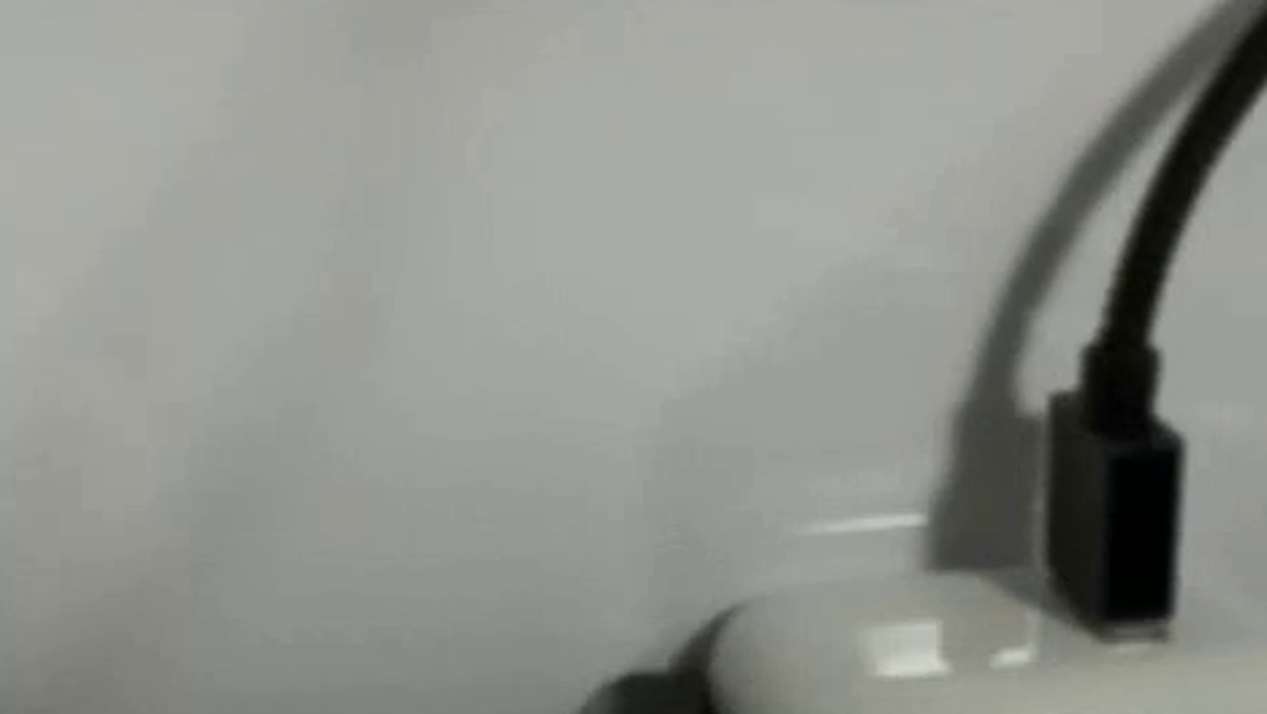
Depth reading at the small black connector @ [1110, 449]?
Options: 0.089 metres | 0.135 metres | 0.059 metres
0.135 metres
Whats the length of the small black connector @ [1110, 449]
0.015 metres.
